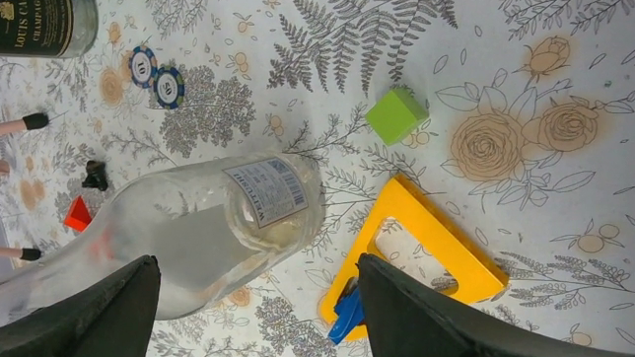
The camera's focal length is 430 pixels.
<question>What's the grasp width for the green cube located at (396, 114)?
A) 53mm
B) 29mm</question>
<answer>B) 29mm</answer>
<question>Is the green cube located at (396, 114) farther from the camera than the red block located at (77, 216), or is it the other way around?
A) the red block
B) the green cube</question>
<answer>A) the red block</answer>
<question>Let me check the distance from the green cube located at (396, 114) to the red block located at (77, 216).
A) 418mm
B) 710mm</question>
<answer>A) 418mm</answer>
